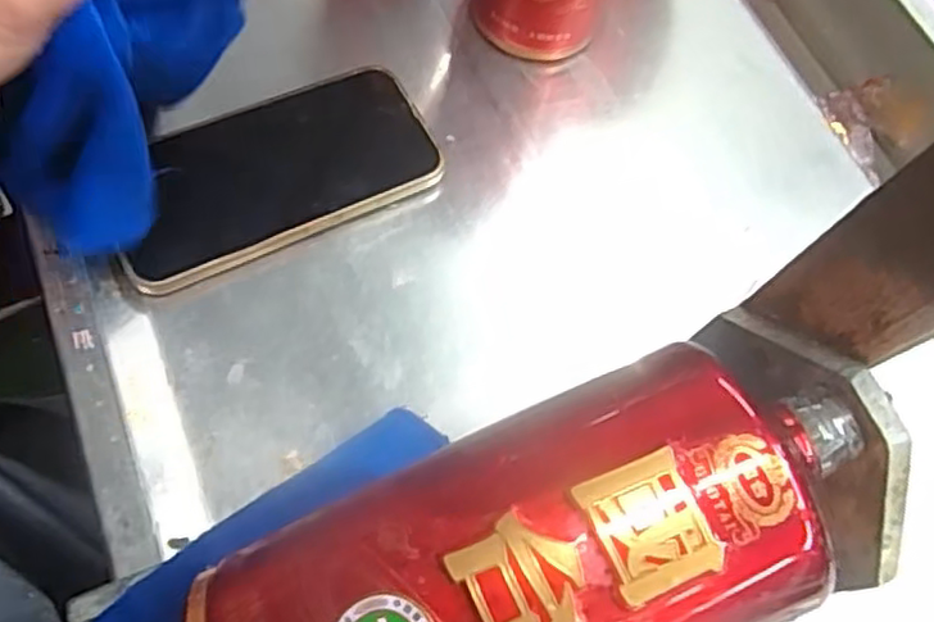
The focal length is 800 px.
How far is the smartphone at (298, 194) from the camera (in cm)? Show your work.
Opposite edges: (120, 260), (430, 133)
Physical size across the view ≈ 16.7 cm
Size in the image = √((430 - 120)² + (260 - 133)²) = 335 px
Distance = focal length · physical size / size in the image = 800 · 16.7 / 335 = 39.9 cm
